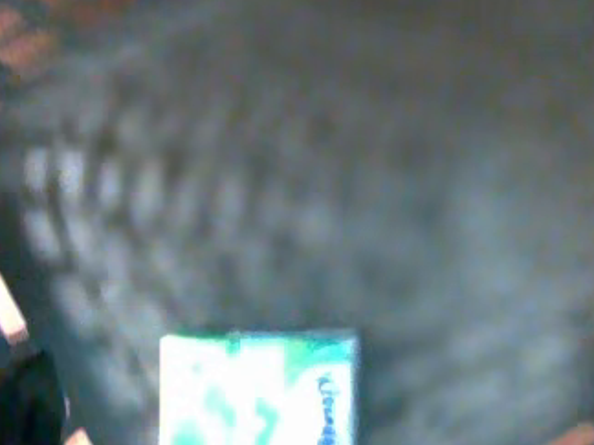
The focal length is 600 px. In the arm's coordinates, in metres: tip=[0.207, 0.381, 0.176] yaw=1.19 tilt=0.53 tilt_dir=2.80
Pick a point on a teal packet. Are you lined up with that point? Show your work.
Teal packet: at (259, 411)
Spot straight below the gripper: (349, 279)
Offset right in the picture ≈ -0.032 m
Offset up in the picture ≈ -0.045 m
Picture right, in the arm's axes = (cos(yaw), sin(yaw)) = (cos(1.19), sin(1.19)) = (0.372, 0.928)
Picture up, in the arm's axes = (-sin(yaw), cos(yaw)) = (-0.928, 0.372)
Move = offset right * picture right + offset up * picture up = -0.032 * (0.372, 0.928) + (-0.045) * (-0.928, 0.372) = (0.030, -0.046) m
Target = tip + move = (0.207, 0.381) + (0.030, -0.046) = (0.237, 0.335) m
Distance to move = sqrt(0.030^2 + (-0.046)^2) = 0.055 m
Lined up (within 0.02 m)? 0.055 >= 0.02, so no
